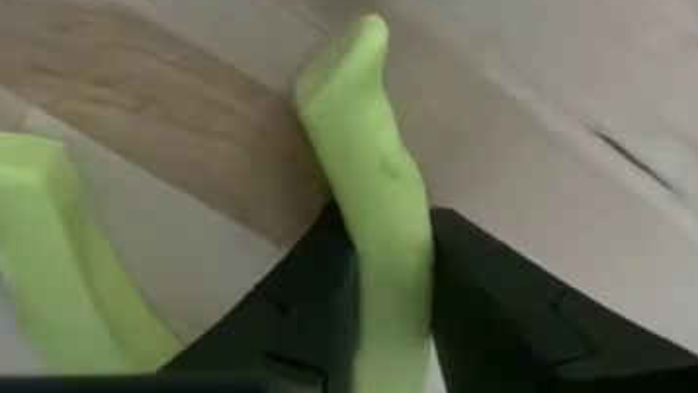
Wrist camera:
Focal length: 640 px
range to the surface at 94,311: 10.1 centimeters.
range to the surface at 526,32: 10.0 centimeters.
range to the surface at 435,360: 11.7 centimeters.
